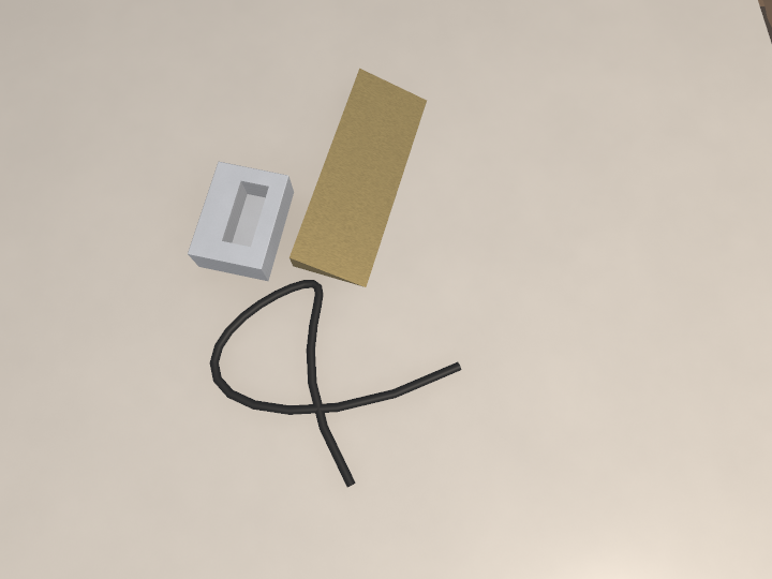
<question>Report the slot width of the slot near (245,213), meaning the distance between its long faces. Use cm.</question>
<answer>~1.9 cm.</answer>
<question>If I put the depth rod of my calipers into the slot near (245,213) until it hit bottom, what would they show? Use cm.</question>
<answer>~1.9 cm.</answer>
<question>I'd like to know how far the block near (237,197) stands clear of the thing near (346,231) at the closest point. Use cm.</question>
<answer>~1.3 cm.</answer>
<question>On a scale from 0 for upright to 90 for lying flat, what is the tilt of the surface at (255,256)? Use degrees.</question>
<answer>~90 deg.</answer>
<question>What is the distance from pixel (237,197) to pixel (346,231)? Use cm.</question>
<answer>~7.4 cm.</answer>
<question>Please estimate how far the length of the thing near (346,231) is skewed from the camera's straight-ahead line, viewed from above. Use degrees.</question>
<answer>~15 deg.</answer>
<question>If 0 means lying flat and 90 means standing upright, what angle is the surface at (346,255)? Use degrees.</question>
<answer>~18 deg.</answer>
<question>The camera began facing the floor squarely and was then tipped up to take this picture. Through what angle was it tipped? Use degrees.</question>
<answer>~17 deg.</answer>
